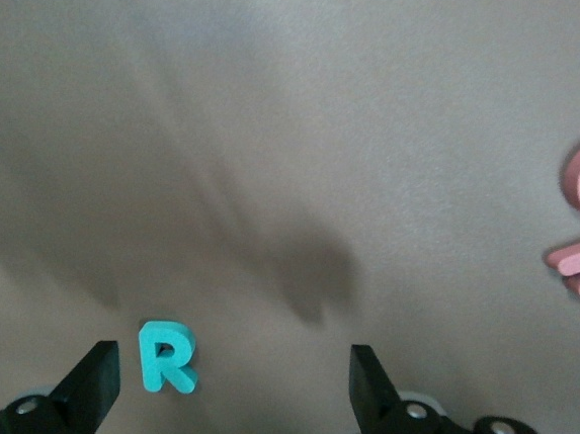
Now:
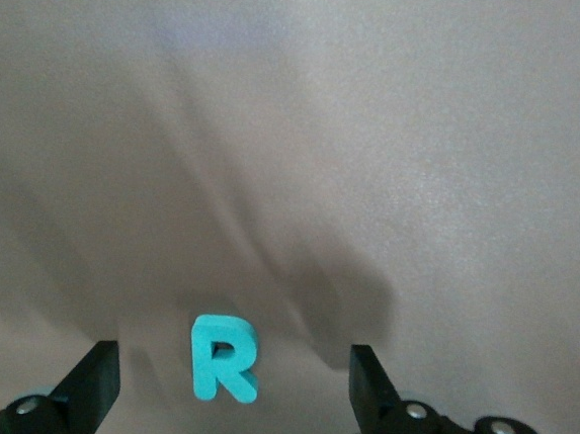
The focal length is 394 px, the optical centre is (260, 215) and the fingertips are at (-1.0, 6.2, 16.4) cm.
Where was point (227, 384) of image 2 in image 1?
[170, 378]
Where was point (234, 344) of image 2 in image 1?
[173, 344]
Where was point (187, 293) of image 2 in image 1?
[137, 304]
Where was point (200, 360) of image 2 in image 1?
[147, 358]
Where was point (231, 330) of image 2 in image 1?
[171, 333]
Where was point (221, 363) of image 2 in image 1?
[164, 361]
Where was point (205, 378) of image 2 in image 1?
[152, 373]
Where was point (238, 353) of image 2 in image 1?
[177, 351]
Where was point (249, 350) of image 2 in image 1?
[186, 349]
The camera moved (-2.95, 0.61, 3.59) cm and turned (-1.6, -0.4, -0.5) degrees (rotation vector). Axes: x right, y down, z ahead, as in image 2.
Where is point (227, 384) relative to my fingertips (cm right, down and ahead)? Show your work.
Match in image 1: (170, 378)
Lens distortion: small
Without the rotation = (170, 378) rotated by (1.6, 0.4, 0.5) degrees = (173, 364)
Shift in x = 173 − 227 = -54 px
Pixels from centre = 173 − 260 = -87 px
Depth = (focal length × move right − pixels from centre × move ahead) ÷ shift = (394 × (-2.95) − (-87) × 3.59) ÷ (-54) = (-1162.3 − (-312.33)) ÷ (-54) = -849.97 ÷ (-54) = 15.7 cm
Right of the camera = (x − centre x) × depth ÷ focal length = (227 − 260) × 15.7 ÷ 394 = -1.3 cm
Down from the camera = (y − centre y) × depth ÷ focal length = (384 − 215) × 15.7 ÷ 394 = 6.7 cm
From the fingertips = (right, down, depth) − fingertips = (-1.3, 6.7, 15.7) − (-1.0, 6.2, 16.4) = (-0.3, 0.5, -0.7) cm
If I closed now, would that point be between the fingertips? yes
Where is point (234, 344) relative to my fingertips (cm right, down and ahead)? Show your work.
Match in image 1: (173, 344)
Lens distortion: small
Without the rotation = (173, 344) rotated by (1.6, 0.4, 0.5) degrees = (176, 331)
Shift in x = 176 − 234 = -58 px
Pixels from centre = 176 − 260 = -84 px
Depth = (focal length × move right − pixels from centre × move ahead) ÷ shift = (394 × (-2.95) − (-84) × 3.59) ÷ (-58) = (-1162.3 − (-301.56)) ÷ (-58) = -860.74 ÷ (-58) = 14.8 cm
Right of the camera = (x − centre x) × depth ÷ focal length = (234 − 260) × 14.8 ÷ 394 = -1.0 cm
Down from the camera = (y − centre y) × depth ÷ focal length = (344 − 215) × 14.8 ÷ 394 = 4.8 cm
From the fingertips = (right, down, depth) − fingertips = (-1.0, 4.8, 14.8) − (-1.0, 6.2, 16.4) = (0.0, -1.4, -1.6) cm
If I closed now, would that point be between the fingertips? maybe
